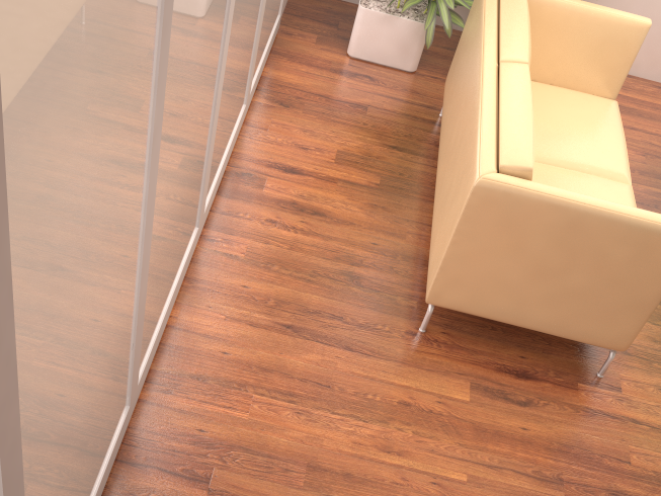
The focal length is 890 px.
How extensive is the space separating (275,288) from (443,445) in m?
0.99

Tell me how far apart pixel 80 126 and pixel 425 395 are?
221 cm

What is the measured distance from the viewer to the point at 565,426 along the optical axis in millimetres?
3560

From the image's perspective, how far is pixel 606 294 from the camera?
353 cm

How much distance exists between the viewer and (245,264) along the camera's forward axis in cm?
388

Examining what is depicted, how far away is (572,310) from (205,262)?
60.0 inches

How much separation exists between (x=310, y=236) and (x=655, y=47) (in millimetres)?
3028

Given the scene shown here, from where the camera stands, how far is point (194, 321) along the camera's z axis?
356 cm

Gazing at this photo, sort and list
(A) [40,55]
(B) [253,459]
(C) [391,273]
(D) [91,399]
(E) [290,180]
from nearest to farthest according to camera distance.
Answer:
(A) [40,55] < (D) [91,399] < (B) [253,459] < (C) [391,273] < (E) [290,180]

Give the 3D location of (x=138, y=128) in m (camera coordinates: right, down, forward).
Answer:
(-0.46, -0.28, 2.15)

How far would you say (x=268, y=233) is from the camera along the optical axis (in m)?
4.07

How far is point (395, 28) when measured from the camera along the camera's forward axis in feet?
17.4

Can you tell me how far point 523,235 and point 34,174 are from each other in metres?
2.32

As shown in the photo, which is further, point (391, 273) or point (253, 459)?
point (391, 273)

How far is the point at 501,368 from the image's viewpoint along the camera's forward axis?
373cm

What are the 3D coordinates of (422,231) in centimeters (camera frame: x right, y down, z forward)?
(44, -7, 433)

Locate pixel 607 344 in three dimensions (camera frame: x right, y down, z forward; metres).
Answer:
(1.13, 0.40, 3.70)

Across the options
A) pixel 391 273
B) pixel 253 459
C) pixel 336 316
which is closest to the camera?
pixel 253 459

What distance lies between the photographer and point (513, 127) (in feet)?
11.7

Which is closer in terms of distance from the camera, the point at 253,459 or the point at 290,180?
the point at 253,459

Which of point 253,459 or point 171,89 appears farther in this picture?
point 253,459

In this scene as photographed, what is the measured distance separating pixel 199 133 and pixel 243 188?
1072 millimetres

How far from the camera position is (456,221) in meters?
3.45
